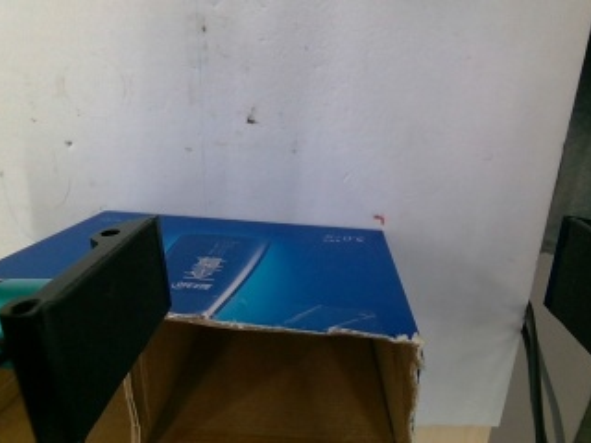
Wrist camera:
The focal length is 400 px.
Seen from the camera, point [133, 183] lies at a depth of 34.9 centimeters.
The distance from the camera to point [168, 41] is 31.3 centimeters.
In camera coordinates, point [492, 377] has a depth of 38.2 centimeters.
